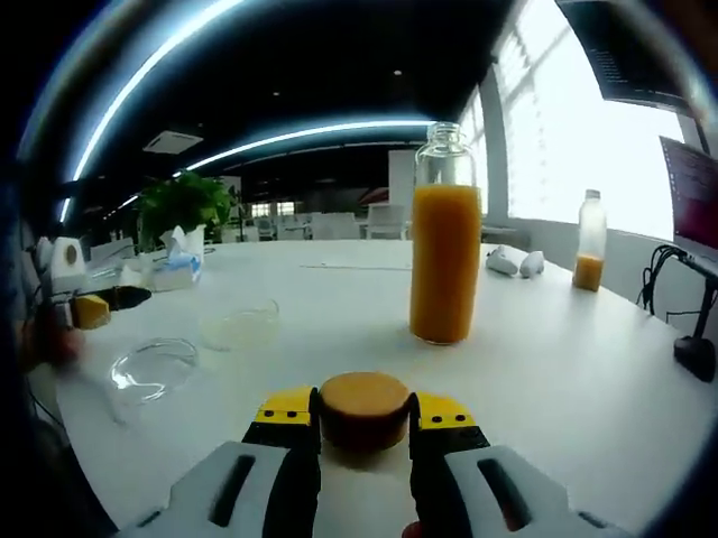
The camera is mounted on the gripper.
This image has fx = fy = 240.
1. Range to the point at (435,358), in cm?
19 cm
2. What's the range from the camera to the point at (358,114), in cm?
337 cm
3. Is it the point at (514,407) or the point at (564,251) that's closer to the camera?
the point at (514,407)
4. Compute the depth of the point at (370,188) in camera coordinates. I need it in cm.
486 cm
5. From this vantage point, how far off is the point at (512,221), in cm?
188 cm
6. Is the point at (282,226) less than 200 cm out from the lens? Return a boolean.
false
